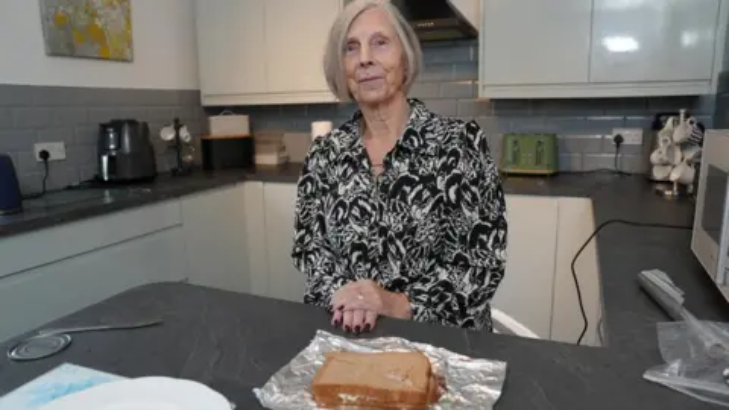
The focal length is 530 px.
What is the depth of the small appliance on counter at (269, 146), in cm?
315.0
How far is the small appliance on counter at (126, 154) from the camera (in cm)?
241.8
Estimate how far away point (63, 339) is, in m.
0.875
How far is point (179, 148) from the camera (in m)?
2.931
